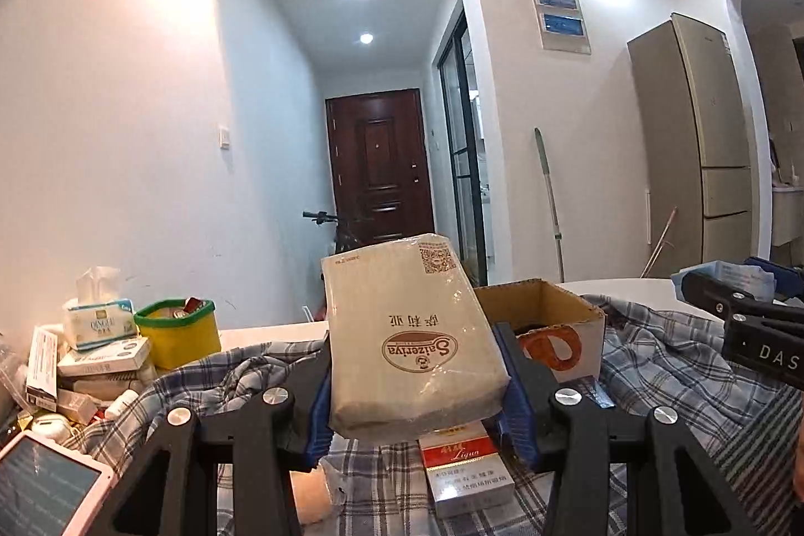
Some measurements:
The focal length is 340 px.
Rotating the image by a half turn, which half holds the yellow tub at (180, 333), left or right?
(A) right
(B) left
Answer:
A
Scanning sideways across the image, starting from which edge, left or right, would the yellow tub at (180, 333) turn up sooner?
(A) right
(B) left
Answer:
B
